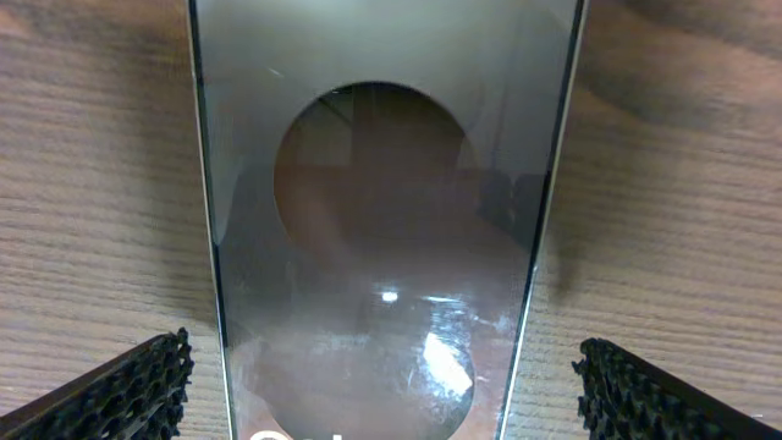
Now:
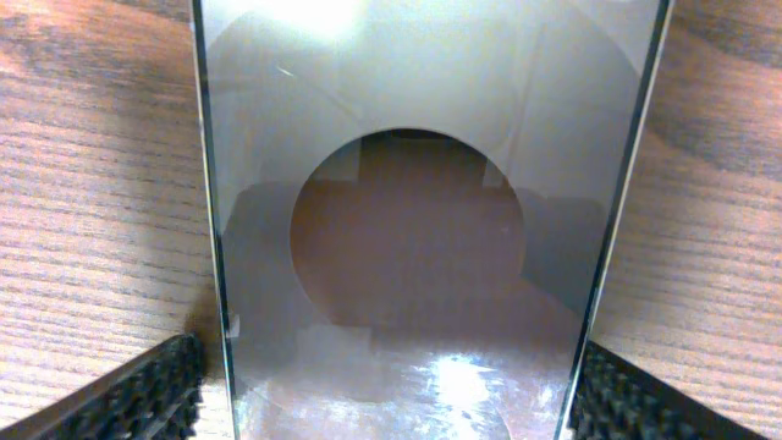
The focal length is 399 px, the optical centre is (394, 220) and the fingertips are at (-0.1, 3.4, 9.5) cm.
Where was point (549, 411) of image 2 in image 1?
[505, 337]
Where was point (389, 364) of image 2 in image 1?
[364, 300]
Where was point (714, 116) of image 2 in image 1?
[637, 76]
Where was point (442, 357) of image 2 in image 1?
[410, 293]
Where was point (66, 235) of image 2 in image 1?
[67, 187]
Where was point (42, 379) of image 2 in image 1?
[45, 327]
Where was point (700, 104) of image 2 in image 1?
[626, 64]
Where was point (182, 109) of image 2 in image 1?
[174, 69]
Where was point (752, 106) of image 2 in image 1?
[667, 66]
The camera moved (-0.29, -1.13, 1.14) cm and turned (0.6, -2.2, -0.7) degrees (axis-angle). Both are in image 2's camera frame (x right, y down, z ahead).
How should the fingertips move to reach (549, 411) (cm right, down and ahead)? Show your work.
Match in image 1: (505, 337)
Lens distortion: small
With the camera's turn undone = (505, 337) rotated by (-0.6, 2.2, 0.7) degrees = (521, 344)
Shift in y = 344 - 411 = -67 px
Pixels from centre = 344 - 220 = 124 px
Depth = (focal length · move down - pixels from centre · move ahead) / shift = (399 · (-1.13) - 124 · 1.14) / (-67) = (-450.87 - 141.36) / (-67) = -592.23 / (-67) = 8.8 cm
Right of the camera = (x - centre x) · depth / focal length = (549 - 394) · 8.8 / 399 = 3.4 cm
Down from the camera = (y - centre y) · depth / focal length = (411 - 220) · 8.8 / 399 = 4.2 cm
From the fingertips = (right, down, depth) - fingertips = (3.4, 4.2, 8.8) - (-0.1, 3.4, 9.5) = (3.5, 0.8, -0.7) cm
Would the fingertips close on that exact spot? maybe
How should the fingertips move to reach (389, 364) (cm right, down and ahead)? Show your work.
Match in image 1: (364, 300)
Lens distortion: small
With the camera's turn undone = (364, 300) rotated by (-0.6, 2.2, 0.7) degrees = (378, 304)
Shift in y = 304 - 364 = -60 px
Pixels from centre = 304 - 220 = 84 px
Depth = (focal length · move down - pixels from centre · move ahead) / shift = (399 · (-1.13) - 84 · 1.14) / (-60) = (-450.87 - 95.76) / (-60) = -546.63 / (-60) = 9.1 cm
Right of the camera = (x - centre x) · depth / focal length = (389 - 394) · 9.1 / 399 = -0.1 cm
Down from the camera = (y - centre y) · depth / focal length = (364 - 220) · 9.1 / 399 = 3.3 cm
From the fingertips = (right, down, depth) - fingertips = (-0.1, 3.3, 9.1) - (-0.1, 3.4, 9.5) = (0.0, -0.1, -0.4) cm
Would the fingertips close on that exact spot? yes
